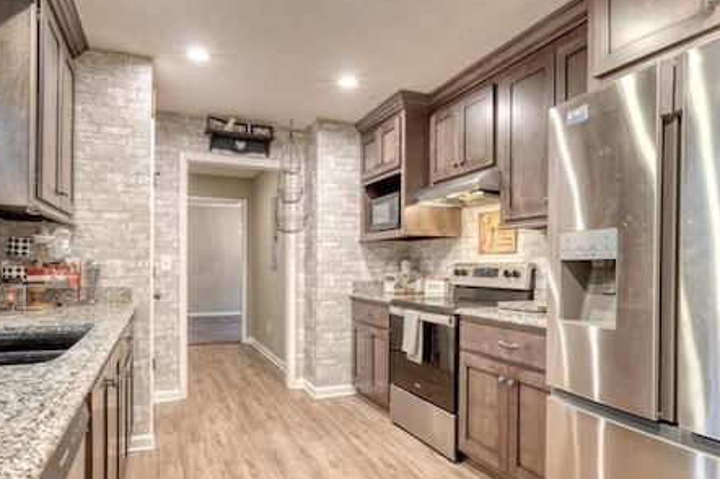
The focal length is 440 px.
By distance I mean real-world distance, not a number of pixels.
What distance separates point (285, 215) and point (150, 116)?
5.71ft

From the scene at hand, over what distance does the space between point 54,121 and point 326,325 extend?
2.52 m

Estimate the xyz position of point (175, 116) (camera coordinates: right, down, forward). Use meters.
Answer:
(-1.60, -1.05, 3.86)

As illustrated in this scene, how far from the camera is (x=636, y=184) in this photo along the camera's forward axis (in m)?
1.43

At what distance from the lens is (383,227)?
3721mm

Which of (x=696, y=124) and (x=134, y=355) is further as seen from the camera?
(x=134, y=355)

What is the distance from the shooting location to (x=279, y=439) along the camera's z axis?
9.43 feet

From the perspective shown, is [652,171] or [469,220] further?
[469,220]

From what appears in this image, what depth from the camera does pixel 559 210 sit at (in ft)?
5.61

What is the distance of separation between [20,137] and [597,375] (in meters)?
2.41

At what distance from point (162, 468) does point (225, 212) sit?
22.9 feet

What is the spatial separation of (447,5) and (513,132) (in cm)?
83

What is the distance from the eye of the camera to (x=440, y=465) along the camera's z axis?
2.55 meters

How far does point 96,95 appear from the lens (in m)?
2.72

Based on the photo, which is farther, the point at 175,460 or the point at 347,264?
the point at 347,264

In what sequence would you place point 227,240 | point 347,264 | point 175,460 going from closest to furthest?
1. point 175,460
2. point 347,264
3. point 227,240

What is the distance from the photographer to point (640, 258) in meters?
1.39

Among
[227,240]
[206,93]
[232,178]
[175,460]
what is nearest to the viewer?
[175,460]

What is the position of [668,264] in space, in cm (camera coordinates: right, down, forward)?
(90, 8, 134)

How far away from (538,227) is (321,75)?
1.74 metres

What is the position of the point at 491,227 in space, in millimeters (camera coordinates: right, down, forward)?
(935, -76, 3244)

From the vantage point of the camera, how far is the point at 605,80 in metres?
1.83

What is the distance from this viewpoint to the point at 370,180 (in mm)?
3981
